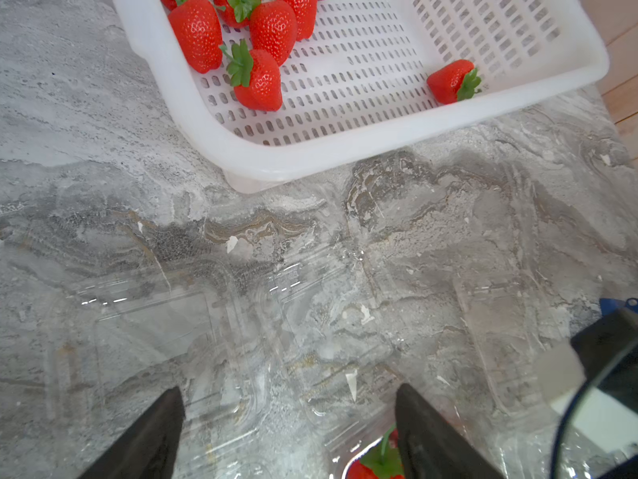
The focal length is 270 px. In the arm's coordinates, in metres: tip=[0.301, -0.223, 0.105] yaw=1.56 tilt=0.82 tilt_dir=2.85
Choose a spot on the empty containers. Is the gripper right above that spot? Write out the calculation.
Empty containers: pixel (160, 315)
Spot straight below the gripper: (248, 368)
Offset right in the picture ≈ -0.057 m
Offset up in the picture ≈ 0.031 m
Picture right, in the arm's axes = (cos(yaw), sin(yaw)) = (cos(1.56), sin(1.56)) = (0.011, 1.000)
Picture up, in the arm's axes = (-sin(yaw), cos(yaw)) = (-1.000, 0.011)
Move = offset right × picture right + offset up × picture up = -0.057 × (0.011, 1.000) + 0.031 × (-1.000, 0.011) = (-0.032, -0.057) m
Goal = tip + move = (0.301, -0.223) + (-0.032, -0.057) = (0.269, -0.280) m
Length of the move = √((-0.032)² + (-0.057)²) = 0.065 m
Lined up (within 0.02 m)? 0.065 ≥ 0.02, so no
